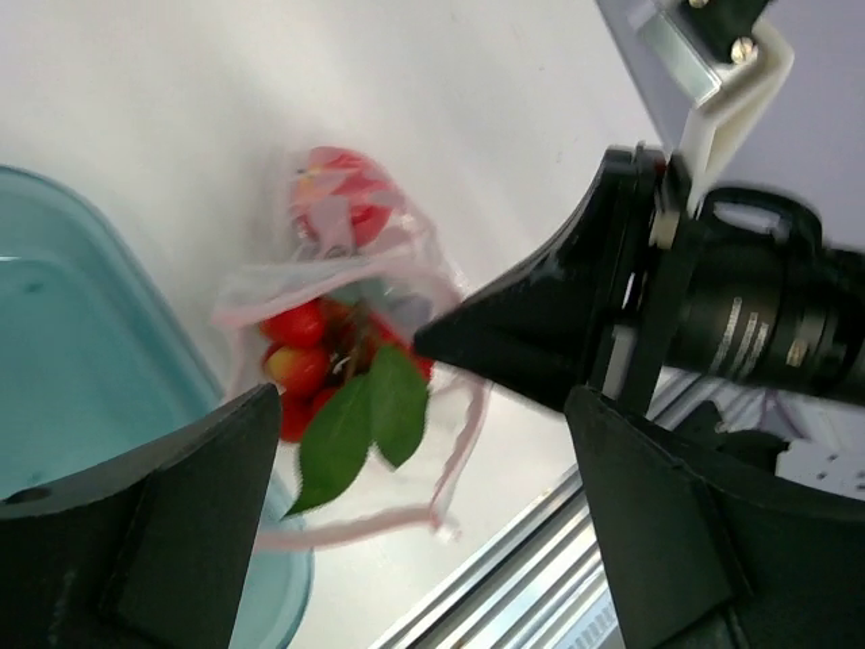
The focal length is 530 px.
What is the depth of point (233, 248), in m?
0.443
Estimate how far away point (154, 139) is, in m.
0.427
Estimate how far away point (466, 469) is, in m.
0.511
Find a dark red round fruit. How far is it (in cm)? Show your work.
Position in the image: (299, 327)
Edges: (271, 339), (324, 319)
Apparent span = √((324 - 271)² + (339 - 319)²) = 57 px
True span ≈ 3.7 cm
Depth = focal length × true span / apparent span = 530 × 3.7 / 57 = 34.4 cm
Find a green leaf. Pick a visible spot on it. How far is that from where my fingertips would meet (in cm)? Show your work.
Where the fingertips would meet: at (427, 398), depth ≈ 14.9 cm
Green leaf: at (398, 386), depth ≈ 30.9 cm
Forward = object depth - fingertip depth = 30.9 - 14.9 = 16.0 cm
Right of the fingertips ≈ -1.9 cm
Down from the fingertips ≈ 1.4 cm
Total distance = √(forward² + right² + down²) = √(16.0² + (-1.9)² + 1.4²) = 16.2 cm
